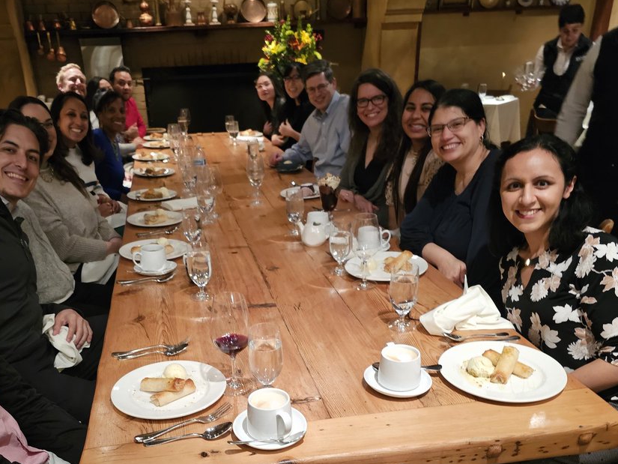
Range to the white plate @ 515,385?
4.3 feet.
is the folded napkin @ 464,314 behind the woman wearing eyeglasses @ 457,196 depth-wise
No.
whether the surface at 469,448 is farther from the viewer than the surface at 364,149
No.
